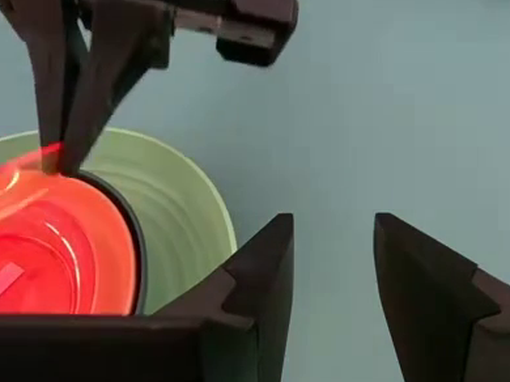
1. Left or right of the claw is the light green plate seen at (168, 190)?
Left
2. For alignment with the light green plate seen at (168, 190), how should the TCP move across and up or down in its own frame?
Left: 3.5 inches; down: 2.1 inches
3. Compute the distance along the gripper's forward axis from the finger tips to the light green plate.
Roughly 5.6 inches
